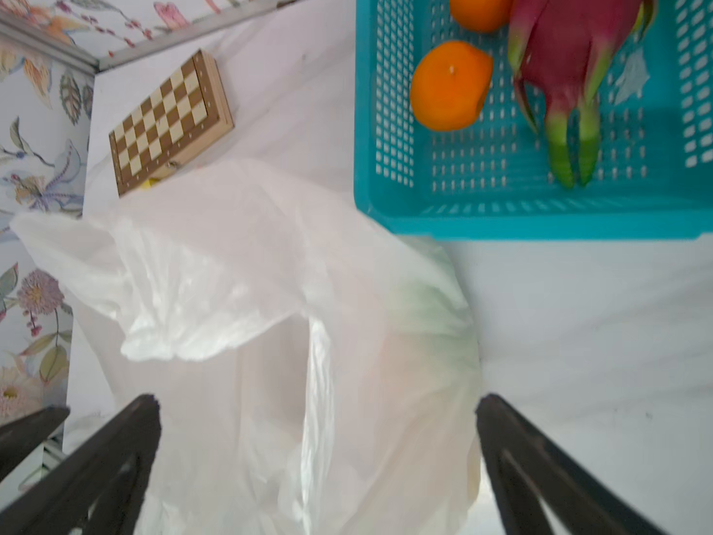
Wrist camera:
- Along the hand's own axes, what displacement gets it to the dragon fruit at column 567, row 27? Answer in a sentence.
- The hand-frame displacement from the fingertips to the dragon fruit at column 567, row 27 is 18.2 cm right, 10.2 cm up and 20.1 cm forward.
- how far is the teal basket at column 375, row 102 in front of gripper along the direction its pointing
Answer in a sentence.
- The gripper's remaining advance to be level with the teal basket at column 375, row 102 is 23.7 cm.
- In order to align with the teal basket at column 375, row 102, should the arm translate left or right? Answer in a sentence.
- Aligning the TCP with the teal basket at column 375, row 102 requires a shift to the right.
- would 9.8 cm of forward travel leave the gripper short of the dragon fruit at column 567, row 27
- yes
